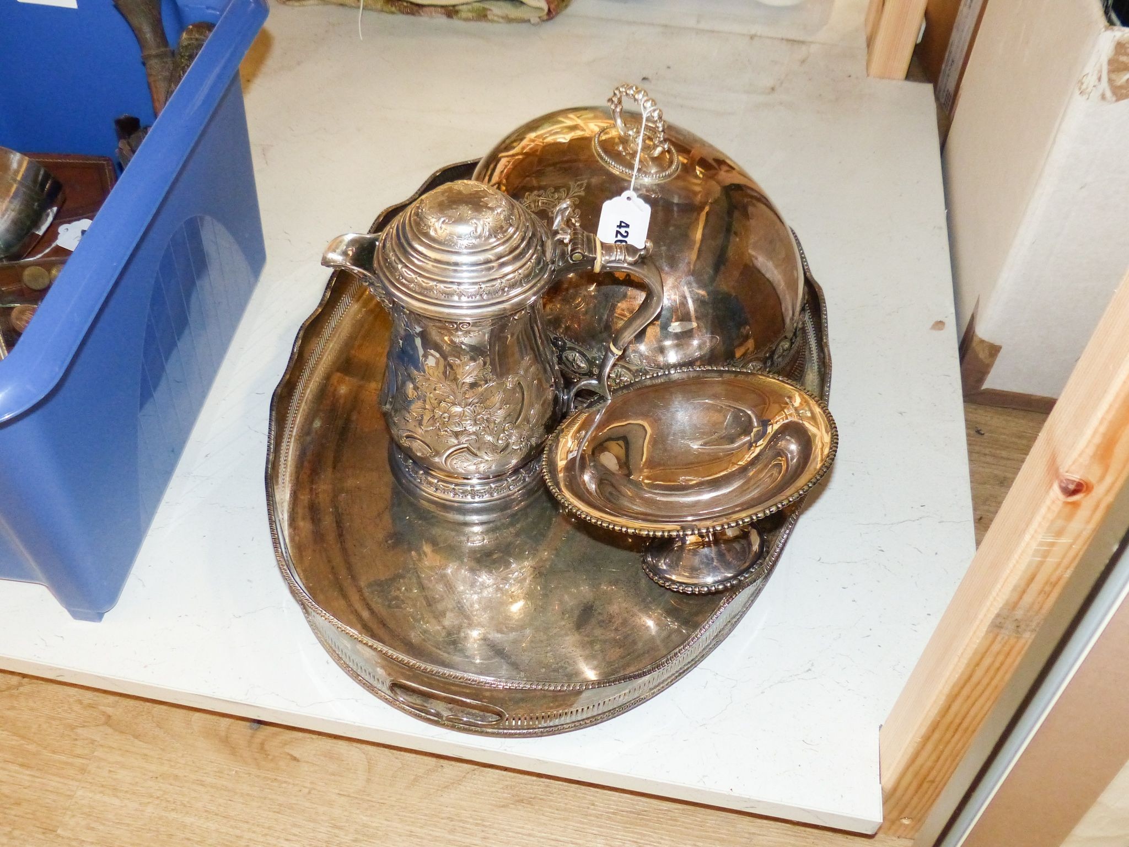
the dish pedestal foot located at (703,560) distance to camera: 1.31 meters.
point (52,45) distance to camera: 1.65 meters.
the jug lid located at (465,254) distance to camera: 1.17 meters.
